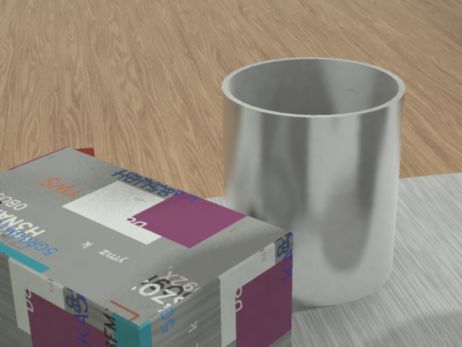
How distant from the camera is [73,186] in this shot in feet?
1.080

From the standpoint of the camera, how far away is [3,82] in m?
3.177

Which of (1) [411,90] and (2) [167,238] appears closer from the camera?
(2) [167,238]

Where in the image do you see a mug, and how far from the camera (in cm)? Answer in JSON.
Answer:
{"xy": [318, 167], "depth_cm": 39.6}

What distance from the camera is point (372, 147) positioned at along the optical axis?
400 mm

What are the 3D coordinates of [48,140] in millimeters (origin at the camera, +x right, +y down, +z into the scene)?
(-571, -102, 2661)

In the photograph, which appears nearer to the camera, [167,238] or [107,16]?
[167,238]

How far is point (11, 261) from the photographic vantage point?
0.920 ft

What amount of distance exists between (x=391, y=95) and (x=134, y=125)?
2.363 m

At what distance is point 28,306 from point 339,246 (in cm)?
17.9

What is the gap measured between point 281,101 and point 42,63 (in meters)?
3.043

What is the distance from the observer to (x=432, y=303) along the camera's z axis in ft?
1.406

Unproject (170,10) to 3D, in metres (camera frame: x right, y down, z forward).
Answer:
(-0.295, -0.787, 4.122)

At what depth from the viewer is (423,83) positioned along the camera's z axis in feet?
10.146

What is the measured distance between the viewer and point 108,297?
25.9 cm

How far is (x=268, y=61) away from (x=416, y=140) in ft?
7.283

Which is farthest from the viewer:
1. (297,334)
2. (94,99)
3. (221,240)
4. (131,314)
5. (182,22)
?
(182,22)

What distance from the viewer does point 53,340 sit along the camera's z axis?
10.99 inches
